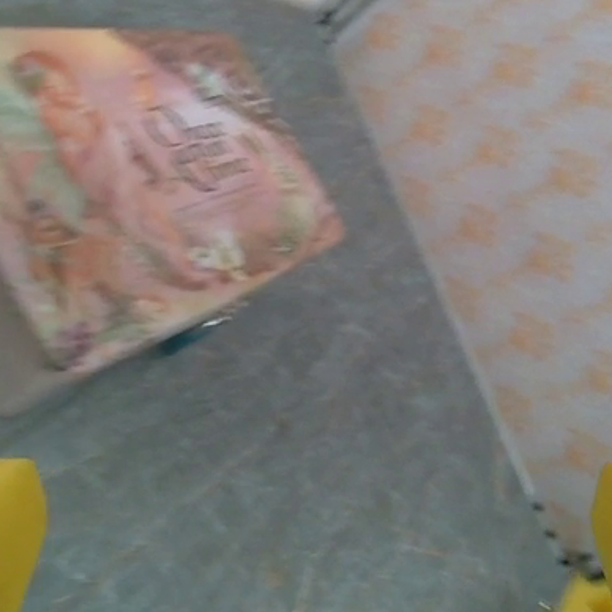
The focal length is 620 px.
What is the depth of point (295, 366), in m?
0.48
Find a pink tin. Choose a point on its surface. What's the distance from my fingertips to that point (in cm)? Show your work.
Where the fingertips would meet: at (317, 489), depth ≈ 9.4 cm
Pink tin: at (112, 180), depth ≈ 32.4 cm
Ahead = object depth − fingertip depth = 32.4 − 9.4 = 23.0 cm
Right of the fingertips ≈ -10.4 cm
Down from the fingertips ≈ -7.6 cm
Straight-line distance = √(ahead² + right² + down²) = √(23.0² + (-10.4)² + (-7.6)²) = 26.4 cm
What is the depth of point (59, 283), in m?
0.28
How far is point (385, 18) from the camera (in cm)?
80.6
